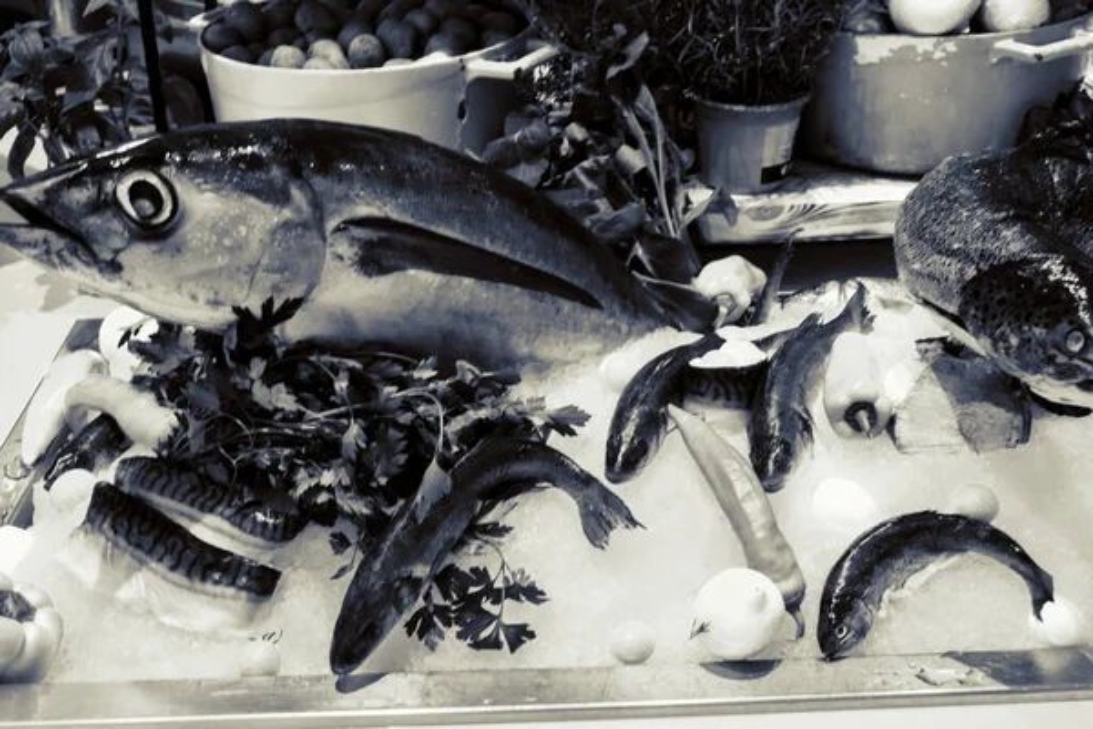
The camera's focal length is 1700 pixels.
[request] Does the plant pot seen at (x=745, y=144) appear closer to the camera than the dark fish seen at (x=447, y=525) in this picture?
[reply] no
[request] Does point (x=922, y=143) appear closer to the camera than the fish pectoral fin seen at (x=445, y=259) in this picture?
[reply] no
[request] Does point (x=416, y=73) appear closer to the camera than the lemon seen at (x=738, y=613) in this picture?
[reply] no
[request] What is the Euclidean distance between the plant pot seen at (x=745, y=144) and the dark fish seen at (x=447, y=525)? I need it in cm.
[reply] 82.0 centimetres
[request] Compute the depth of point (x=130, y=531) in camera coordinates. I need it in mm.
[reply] 1368 millimetres
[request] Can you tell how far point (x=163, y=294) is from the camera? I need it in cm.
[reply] 137.4 centimetres
